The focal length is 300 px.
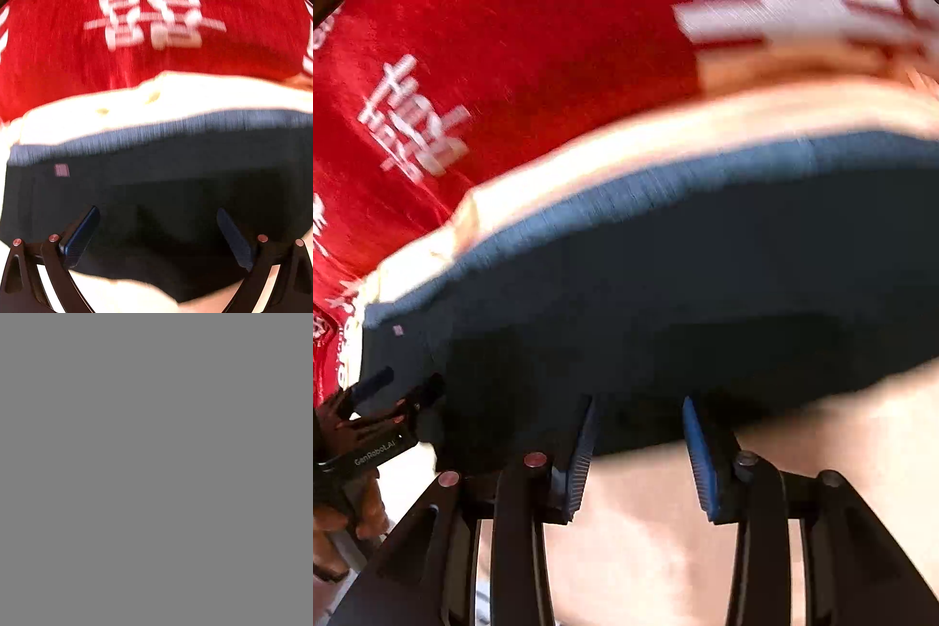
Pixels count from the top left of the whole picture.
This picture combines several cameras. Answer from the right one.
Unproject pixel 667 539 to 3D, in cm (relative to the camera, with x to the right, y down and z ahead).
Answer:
(2.4, 13.7, 14.1)

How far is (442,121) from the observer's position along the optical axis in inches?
7.56

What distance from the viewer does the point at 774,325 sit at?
14.7cm

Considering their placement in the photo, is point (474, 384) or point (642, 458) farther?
point (474, 384)

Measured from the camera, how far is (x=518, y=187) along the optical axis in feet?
0.904

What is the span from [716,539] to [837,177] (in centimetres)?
23.9

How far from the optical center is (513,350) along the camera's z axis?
21.2 cm

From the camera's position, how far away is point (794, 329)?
0.468ft

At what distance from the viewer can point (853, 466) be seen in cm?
11.3

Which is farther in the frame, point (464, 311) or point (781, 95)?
point (464, 311)

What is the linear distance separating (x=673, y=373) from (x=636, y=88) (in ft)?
0.714

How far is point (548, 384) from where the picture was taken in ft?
0.634

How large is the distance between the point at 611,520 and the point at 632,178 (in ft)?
0.777

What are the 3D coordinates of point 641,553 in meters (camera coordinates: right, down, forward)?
(0.008, 0.153, 0.144)

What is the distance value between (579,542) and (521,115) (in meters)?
0.341

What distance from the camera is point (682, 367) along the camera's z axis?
162mm

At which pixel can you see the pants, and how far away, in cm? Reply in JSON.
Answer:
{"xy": [718, 289], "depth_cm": 16.1}
